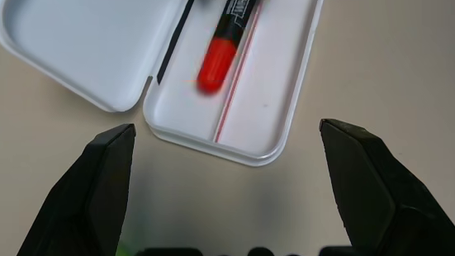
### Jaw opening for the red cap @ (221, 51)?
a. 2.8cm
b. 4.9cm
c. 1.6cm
c

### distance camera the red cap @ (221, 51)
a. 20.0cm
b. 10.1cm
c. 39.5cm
a

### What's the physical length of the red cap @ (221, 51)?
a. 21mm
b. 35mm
b

